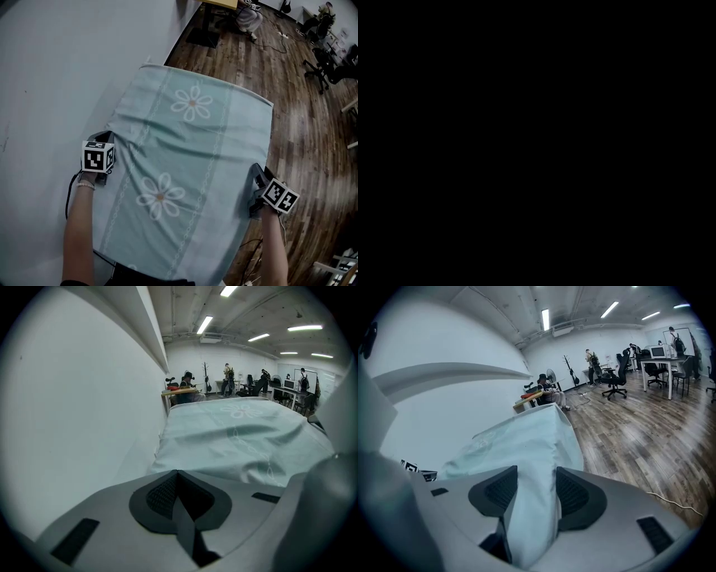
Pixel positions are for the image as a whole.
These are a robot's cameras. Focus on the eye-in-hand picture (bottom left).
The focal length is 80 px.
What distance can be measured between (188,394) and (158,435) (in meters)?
1.653

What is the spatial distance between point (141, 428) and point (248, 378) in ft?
22.055

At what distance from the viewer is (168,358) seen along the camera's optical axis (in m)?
3.551

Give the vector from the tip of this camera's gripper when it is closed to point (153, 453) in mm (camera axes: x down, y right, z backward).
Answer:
(139, -199, -537)

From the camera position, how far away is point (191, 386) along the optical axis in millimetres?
2266

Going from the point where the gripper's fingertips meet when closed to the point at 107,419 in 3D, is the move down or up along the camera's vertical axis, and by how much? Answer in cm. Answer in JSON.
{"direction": "up", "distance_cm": 8.7}

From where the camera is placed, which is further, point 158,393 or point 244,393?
point 244,393

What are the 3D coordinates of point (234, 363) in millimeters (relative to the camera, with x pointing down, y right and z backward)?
(-3879, 3415, -3592)

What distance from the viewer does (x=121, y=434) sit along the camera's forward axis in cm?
29.5

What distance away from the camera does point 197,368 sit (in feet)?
12.470

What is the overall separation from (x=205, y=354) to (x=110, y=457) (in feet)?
17.965

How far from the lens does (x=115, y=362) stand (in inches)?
9.83

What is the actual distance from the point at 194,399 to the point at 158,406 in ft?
4.309

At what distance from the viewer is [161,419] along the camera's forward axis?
3.857 feet

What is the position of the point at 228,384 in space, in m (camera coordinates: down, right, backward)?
(-2.065, 2.319, -3.176)

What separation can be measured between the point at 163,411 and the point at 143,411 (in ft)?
2.911

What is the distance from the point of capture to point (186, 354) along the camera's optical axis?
345.8cm

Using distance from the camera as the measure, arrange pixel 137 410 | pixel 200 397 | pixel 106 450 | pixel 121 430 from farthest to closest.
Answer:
pixel 200 397, pixel 137 410, pixel 121 430, pixel 106 450

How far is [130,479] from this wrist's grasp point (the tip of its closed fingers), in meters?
0.312

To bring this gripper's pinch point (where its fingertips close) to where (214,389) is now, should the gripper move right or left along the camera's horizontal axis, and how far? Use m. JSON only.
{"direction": "right", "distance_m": 2.153}

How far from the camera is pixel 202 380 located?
4.081m

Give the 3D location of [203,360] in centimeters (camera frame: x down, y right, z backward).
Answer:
(-366.9, 138.3, -360.0)

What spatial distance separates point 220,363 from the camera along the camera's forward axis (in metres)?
3.640

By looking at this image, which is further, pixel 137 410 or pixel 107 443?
pixel 137 410

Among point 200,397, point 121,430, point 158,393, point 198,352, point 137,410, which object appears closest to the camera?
point 121,430

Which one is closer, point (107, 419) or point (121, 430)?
point (107, 419)

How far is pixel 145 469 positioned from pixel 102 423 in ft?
1.185
